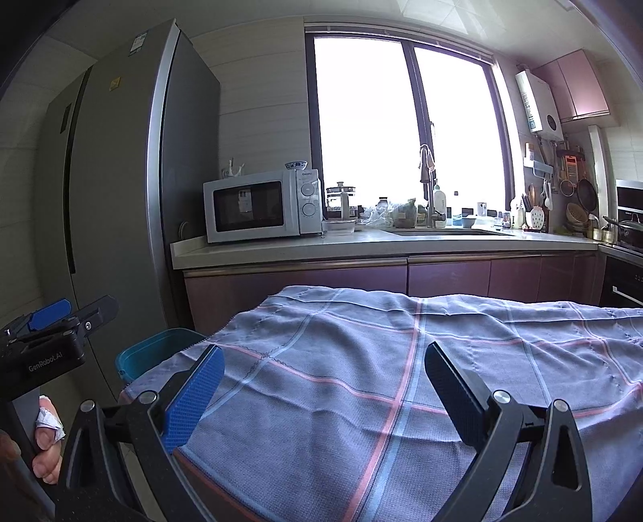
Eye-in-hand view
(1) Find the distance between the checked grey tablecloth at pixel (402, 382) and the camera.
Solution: 0.240 m
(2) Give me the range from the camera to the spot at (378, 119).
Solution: 1.228 m
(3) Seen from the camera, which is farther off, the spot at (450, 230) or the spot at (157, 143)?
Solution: The spot at (450, 230)
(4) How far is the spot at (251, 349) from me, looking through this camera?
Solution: 0.306 m
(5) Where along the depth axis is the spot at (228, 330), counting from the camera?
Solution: 0.375 m
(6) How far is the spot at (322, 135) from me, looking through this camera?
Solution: 1.254 m
